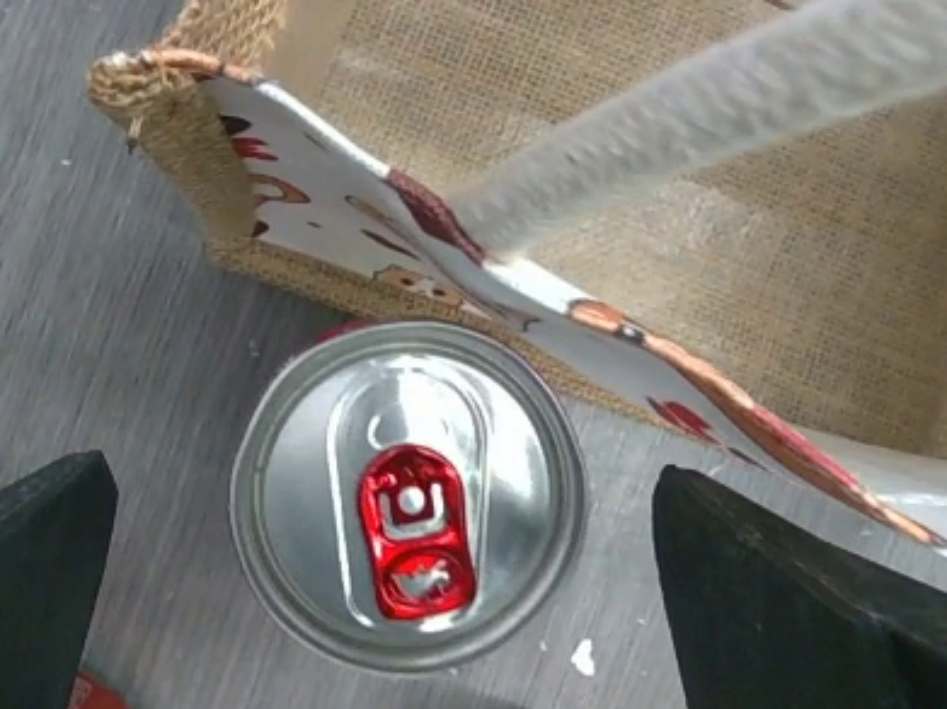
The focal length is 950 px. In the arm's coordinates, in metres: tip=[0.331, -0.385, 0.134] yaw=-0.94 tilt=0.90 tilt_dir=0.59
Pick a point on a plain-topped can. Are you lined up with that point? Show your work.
Plain-topped can: at (408, 506)
Where the gripper would land if lowered straight down: (380, 480)
Offset right in the picture ≈ 0.003 m
Offset up in the picture ≈ -0.002 m
Picture right, in the arm's axes = (cos(yaw), sin(yaw)) = (cos(-0.94), sin(-0.94)) = (0.590, -0.808)
Picture up, in the arm's axes = (-sin(yaw), cos(yaw)) = (0.808, 0.590)
Move = offset right * picture right + offset up * picture up = 0.003 * (0.590, -0.808) + (-0.002) * (0.808, 0.590) = (0.000, -0.004) m
Target = tip + move = (0.331, -0.385) + (0.000, -0.004) = (0.331, -0.389) m
Distance to move = sqrt(0.000^2 + (-0.004)^2) = 0.004 m
Lined up (within 0.02 m)? 0.004 < 0.02, so yes
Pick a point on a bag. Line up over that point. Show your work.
Bag: at (882, 269)
Where the gripper would land if lowered straight down: (380, 480)
Offset right in the picture ≈ 0.154 m
Offset up in the picture ≈ 0.052 m
Picture right, in the arm's axes = (cos(yaw), sin(yaw)) = (cos(-0.94), sin(-0.94)) = (0.590, -0.808)
Picture up, in the arm's axes = (-sin(yaw), cos(yaw)) = (0.808, 0.590)
Move = offset right * picture right + offset up * picture up = 0.154 * (0.590, -0.808) + 0.052 * (0.808, 0.590) = (0.133, -0.094) m
Target = tip + move = (0.331, -0.385) + (0.133, -0.094) = (0.464, -0.479) m
Distance to move = sqrt(0.133^2 + (-0.094)^2) = 0.163 m
Lined up to begin with (within 0.02 m)? 0.163 >= 0.02, so no
